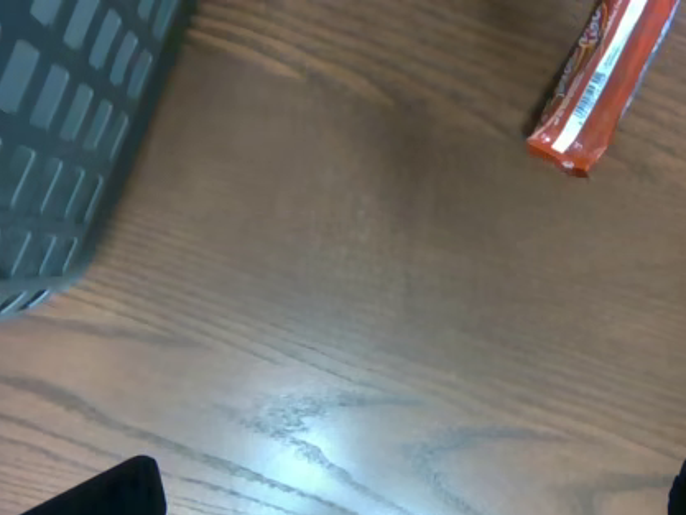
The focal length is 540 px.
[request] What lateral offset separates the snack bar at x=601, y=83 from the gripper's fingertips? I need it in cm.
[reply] right by 11.5 cm
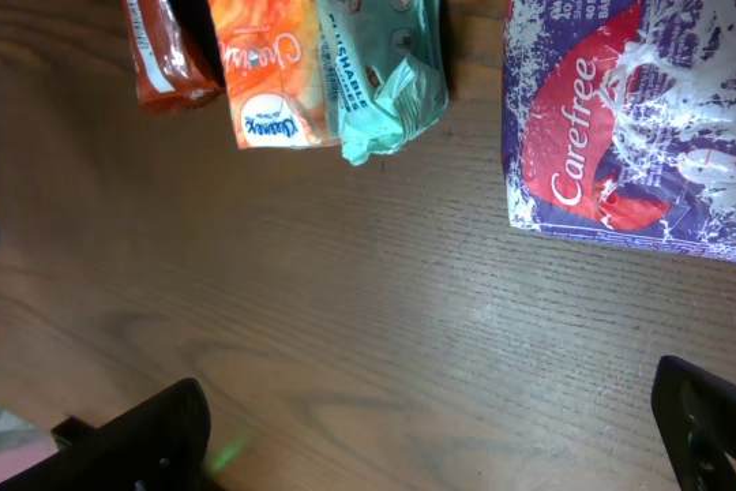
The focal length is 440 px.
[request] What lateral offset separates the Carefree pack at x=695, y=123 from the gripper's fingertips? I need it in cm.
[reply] right by 6.9 cm
